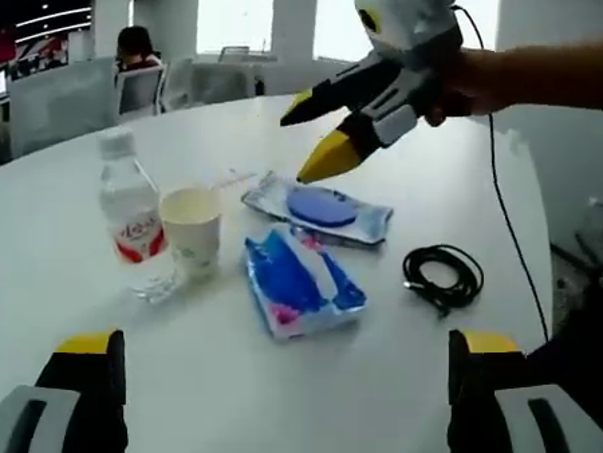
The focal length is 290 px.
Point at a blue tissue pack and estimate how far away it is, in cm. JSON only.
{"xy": [304, 295], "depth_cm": 26.8}
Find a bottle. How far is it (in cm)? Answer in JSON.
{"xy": [129, 193], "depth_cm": 20.7}
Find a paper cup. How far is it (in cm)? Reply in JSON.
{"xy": [192, 208], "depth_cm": 29.3}
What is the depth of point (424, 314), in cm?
27.6
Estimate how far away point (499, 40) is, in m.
1.42
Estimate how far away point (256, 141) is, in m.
0.69
